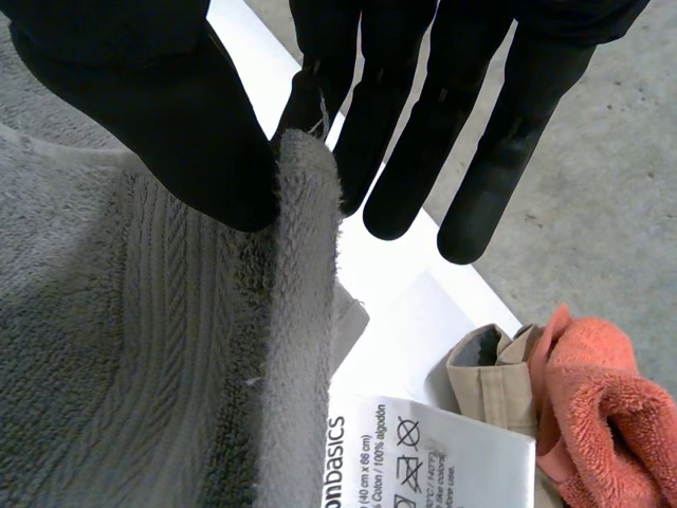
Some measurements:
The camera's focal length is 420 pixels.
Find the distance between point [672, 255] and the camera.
around 530 mm
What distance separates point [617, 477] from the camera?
around 212 mm
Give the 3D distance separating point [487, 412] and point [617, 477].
around 72 mm
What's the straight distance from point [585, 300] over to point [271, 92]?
around 508 mm
